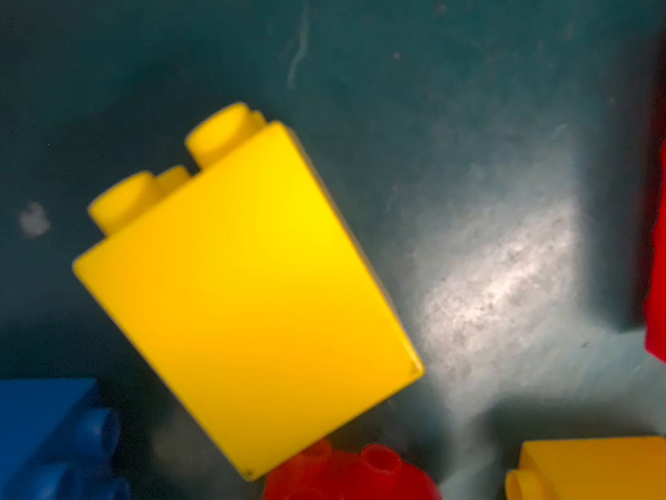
Tell me the distance between the camera and the spot at (265, 424).
[1] 7 cm
[2] 1 cm
[3] 15 cm
[4] 3 cm
[1]

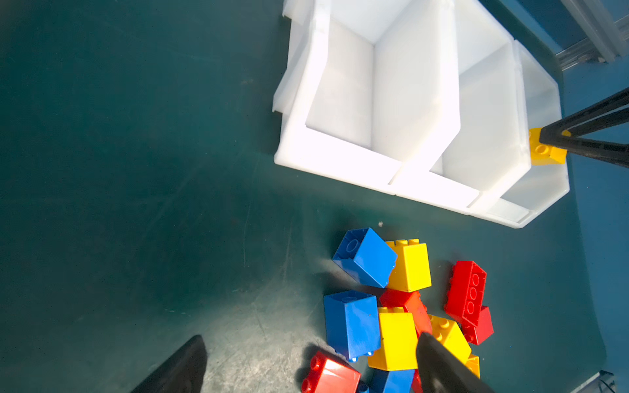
Tell me the distance between the camera and the spot at (437, 193).
[1] 33 cm
[2] 22 cm
[2]

